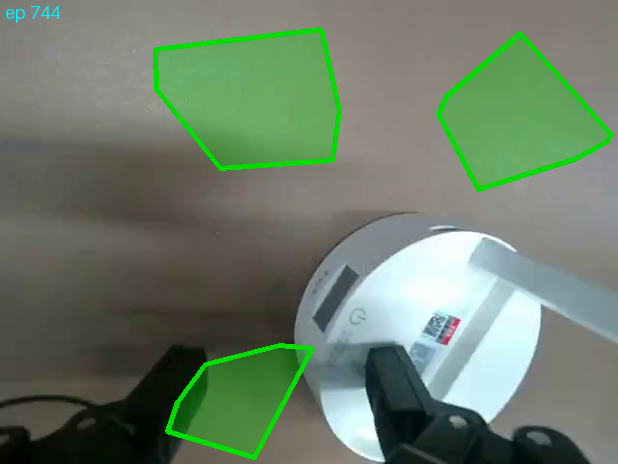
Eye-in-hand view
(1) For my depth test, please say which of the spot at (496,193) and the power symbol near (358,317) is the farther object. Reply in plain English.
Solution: Of the spot at (496,193) and the power symbol near (358,317), the more remote from the camera is the spot at (496,193).
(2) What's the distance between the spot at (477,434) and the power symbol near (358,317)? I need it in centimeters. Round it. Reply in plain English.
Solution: The real-world distance between the spot at (477,434) and the power symbol near (358,317) is approximately 7 cm.
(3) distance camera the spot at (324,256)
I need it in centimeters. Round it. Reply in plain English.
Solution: The spot at (324,256) appears at a camera distance of 18 cm.
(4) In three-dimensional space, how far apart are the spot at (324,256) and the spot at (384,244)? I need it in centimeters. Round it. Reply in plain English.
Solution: A string stretched from the spot at (324,256) to the spot at (384,244) would measure 3 cm.
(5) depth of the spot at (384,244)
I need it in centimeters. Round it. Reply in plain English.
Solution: Along the camera's viewing axis, the spot at (384,244) is 16 cm out.
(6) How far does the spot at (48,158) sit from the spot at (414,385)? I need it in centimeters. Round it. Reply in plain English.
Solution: In the real scene, the spot at (414,385) and the spot at (48,158) are separated by 15 cm, point to point.
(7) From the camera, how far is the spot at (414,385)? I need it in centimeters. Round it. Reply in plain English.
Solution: Measured from the camera, the spot at (414,385) is 12 cm away.
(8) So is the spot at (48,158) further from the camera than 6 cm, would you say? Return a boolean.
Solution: True
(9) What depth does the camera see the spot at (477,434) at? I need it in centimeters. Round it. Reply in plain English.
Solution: The spot at (477,434) is at a depth of 9 cm.
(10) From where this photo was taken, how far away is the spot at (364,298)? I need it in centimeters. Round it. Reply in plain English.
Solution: The distance between the lens and the spot at (364,298) is 15 cm.
